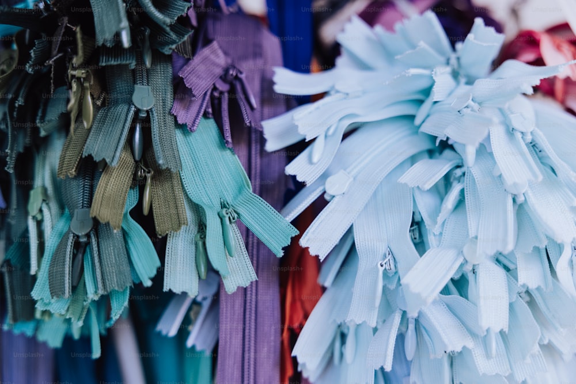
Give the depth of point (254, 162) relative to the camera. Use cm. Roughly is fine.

23cm

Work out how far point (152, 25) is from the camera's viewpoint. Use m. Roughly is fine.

0.21m

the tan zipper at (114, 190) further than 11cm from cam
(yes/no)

yes

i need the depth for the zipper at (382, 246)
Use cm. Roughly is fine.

21cm

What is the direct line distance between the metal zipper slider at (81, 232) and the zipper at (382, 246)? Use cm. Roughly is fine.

11cm

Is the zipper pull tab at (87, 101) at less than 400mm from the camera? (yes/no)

yes

